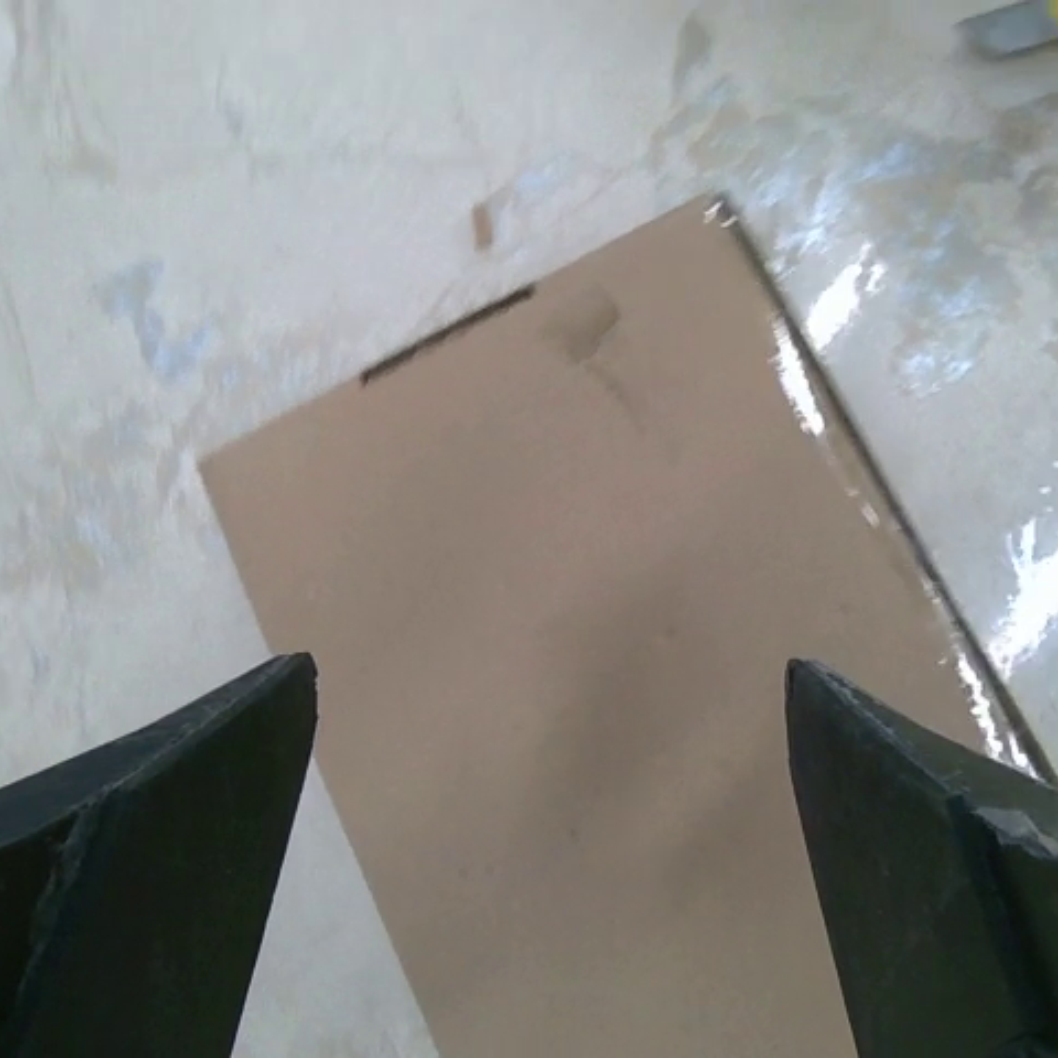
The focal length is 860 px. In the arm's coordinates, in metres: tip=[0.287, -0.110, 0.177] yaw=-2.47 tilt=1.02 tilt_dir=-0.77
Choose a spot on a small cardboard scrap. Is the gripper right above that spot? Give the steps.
Small cardboard scrap: pixel (552, 545)
Going straight down, the gripper lands at: (627, 679)
Error right in the image: about -0.022 m
Error up in the image: about 0.038 m
Image right, in the arm's axes = (cos(yaw), sin(yaw)) = (cos(-2.47), sin(-2.47)) = (-0.783, -0.622)
Image up, in the arm's axes = (-sin(yaw), cos(yaw)) = (0.622, -0.783)
Move = error right * image right + error up * image up = -0.022 * (-0.783, -0.622) + 0.038 * (0.622, -0.783) = (0.041, -0.016) m
Goal = tip + move = (0.287, -0.110) + (0.041, -0.016) = (0.328, -0.126) m
Length of the move = sqrt(0.041^2 + (-0.016)^2) = 0.044 m
Lined up (within 0.02 m)? 0.044 >= 0.02, so no
